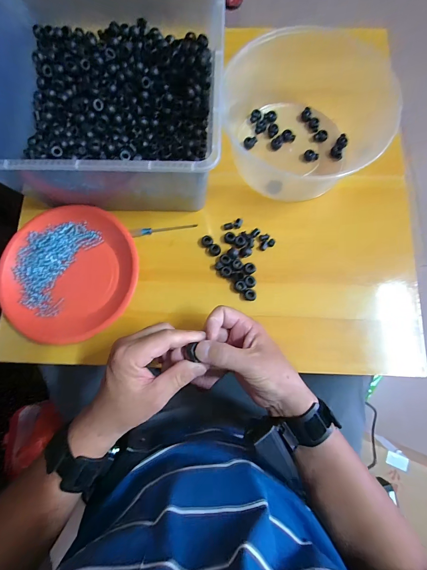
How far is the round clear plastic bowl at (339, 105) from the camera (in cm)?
42.0
